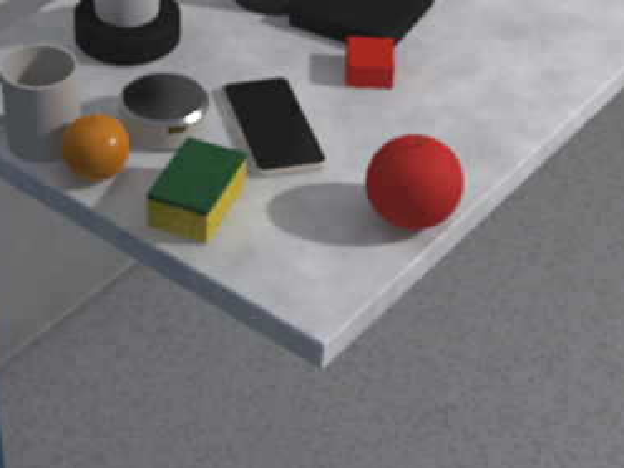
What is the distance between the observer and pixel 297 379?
220.3 cm

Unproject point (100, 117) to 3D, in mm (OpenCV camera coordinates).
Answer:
(-187, -103, 1234)

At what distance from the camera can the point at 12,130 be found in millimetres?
1254

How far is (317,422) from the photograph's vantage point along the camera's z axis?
214.0 centimetres

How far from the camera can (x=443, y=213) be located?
119.7 cm

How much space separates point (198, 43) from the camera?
142.9 cm

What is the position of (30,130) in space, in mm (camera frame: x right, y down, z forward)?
(-251, -93, 1243)

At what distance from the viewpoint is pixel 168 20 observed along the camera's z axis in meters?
1.394

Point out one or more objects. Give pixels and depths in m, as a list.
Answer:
- phone (273, 126): 1.317 m
- mug (32, 108): 1.227 m
- can (163, 110): 1.281 m
- box (362, 4): 1.461 m

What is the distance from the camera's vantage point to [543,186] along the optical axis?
8.540 ft

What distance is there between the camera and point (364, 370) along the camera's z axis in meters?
2.227

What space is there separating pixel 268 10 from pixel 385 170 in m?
0.352
